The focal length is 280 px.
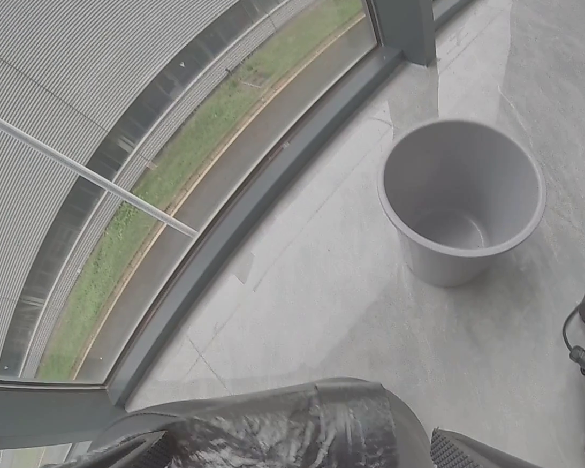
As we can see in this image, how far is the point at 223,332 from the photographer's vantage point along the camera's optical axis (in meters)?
0.612

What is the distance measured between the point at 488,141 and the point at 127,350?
910mm

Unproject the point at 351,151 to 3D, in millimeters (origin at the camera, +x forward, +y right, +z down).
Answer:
(696, 145, -210)

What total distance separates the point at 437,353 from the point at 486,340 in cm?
9.9

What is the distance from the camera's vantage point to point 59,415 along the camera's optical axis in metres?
0.449

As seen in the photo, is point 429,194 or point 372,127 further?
point 372,127

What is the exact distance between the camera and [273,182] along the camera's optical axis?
686 millimetres

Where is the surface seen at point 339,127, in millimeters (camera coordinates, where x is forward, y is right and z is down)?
(736, 121, -287)

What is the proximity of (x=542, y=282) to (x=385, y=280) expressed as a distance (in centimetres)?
32.3

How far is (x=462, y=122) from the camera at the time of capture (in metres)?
0.361

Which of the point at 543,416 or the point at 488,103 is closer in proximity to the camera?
the point at 543,416

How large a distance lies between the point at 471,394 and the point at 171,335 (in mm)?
699

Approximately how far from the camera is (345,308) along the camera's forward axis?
21.40 inches

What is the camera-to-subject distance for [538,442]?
0.987 feet

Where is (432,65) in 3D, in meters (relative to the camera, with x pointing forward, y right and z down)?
(0.733, 0.401, -0.516)

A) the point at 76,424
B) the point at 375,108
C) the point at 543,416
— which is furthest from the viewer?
the point at 375,108

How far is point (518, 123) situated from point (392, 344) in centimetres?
63.5

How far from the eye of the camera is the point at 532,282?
43.2 centimetres

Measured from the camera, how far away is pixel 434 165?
427 millimetres

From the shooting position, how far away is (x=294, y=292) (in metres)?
0.595

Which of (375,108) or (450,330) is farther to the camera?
(375,108)

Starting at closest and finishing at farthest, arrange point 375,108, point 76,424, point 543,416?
point 543,416 → point 76,424 → point 375,108

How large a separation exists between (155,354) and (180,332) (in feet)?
0.305
